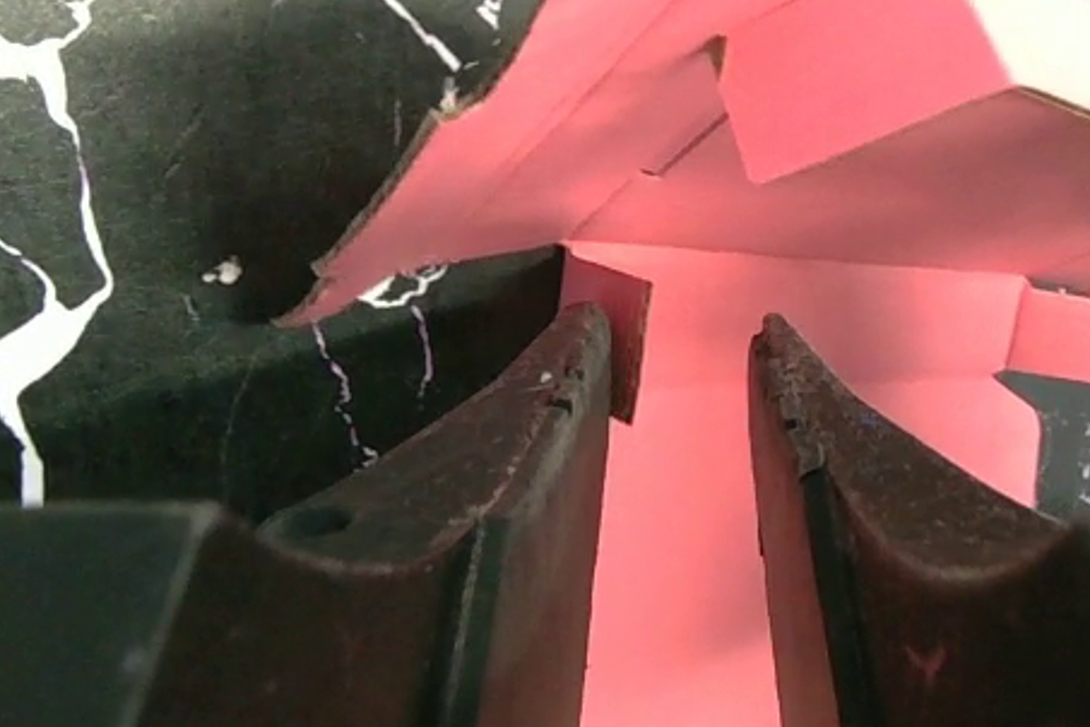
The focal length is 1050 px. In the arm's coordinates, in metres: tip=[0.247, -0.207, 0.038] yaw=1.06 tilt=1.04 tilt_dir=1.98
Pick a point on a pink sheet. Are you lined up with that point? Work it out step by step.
Pink sheet: pixel (833, 128)
Going straight down, the gripper lands at: (644, 326)
Gap right in the picture ~ -0.014 m (measured parallel to the ground, though from here the point appears right of the landing spot)
Gap up in the picture ~ 0.031 m
Picture right, in the arm's axes = (cos(yaw), sin(yaw)) = (cos(1.06), sin(1.06)) = (0.489, 0.872)
Picture up, in the arm's axes = (-sin(yaw), cos(yaw)) = (-0.872, 0.489)
Move = gap right * picture right + gap up * picture up = -0.014 * (0.489, 0.872) + 0.031 * (-0.872, 0.489) = (-0.034, 0.003) m
Goal = tip + move = (0.247, -0.207) + (-0.034, 0.003) = (0.213, -0.204) m
Length of the move = sqrt((-0.034)**2 + 0.003**2) = 0.034 m
Lined up (within 0.02 m)? 0.034 >= 0.02, so no
